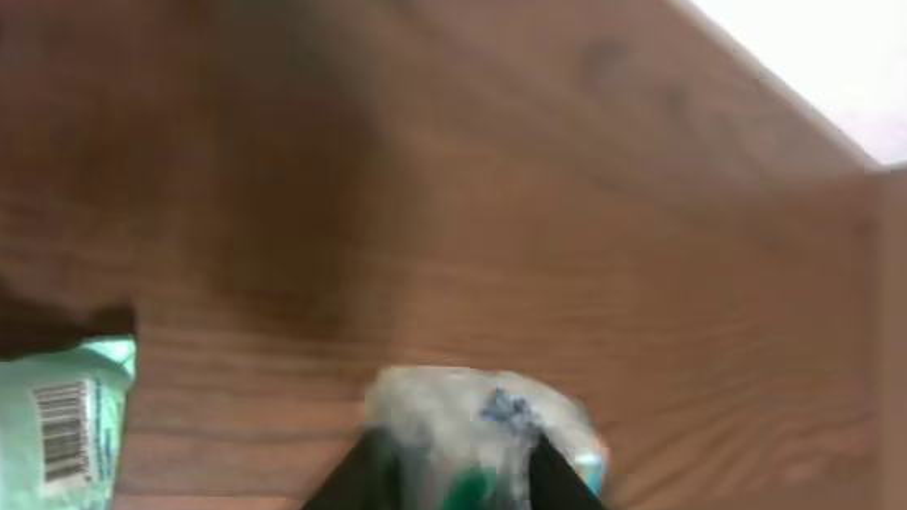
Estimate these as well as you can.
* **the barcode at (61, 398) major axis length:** 1 inch
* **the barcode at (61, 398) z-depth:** 5 inches
